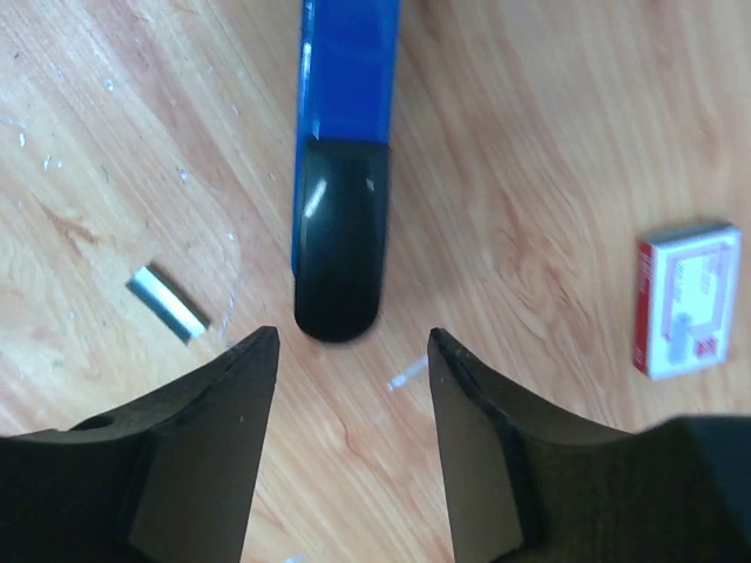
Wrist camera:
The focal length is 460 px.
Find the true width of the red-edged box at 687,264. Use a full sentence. The width of the red-edged box at 687,264 is 4 centimetres.
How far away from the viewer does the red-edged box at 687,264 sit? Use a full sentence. The camera sees the red-edged box at 687,264 at a depth of 20 centimetres.
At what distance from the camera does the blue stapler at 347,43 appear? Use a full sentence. From where the picture was taken, the blue stapler at 347,43 is about 13 centimetres away.
